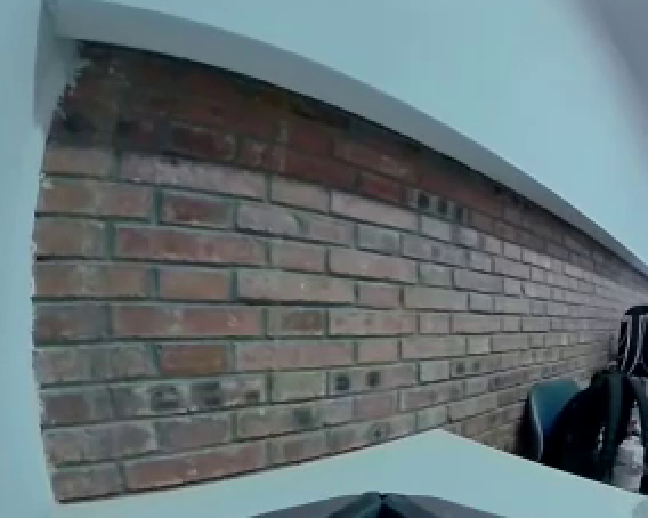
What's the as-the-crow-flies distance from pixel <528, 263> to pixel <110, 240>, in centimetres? 117.1
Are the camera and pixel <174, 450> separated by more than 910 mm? no
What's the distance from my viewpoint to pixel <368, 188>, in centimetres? 74.6
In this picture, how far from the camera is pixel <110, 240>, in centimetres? 49.4
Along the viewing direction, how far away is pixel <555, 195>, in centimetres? 94.0
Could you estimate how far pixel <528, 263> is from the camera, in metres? 1.073
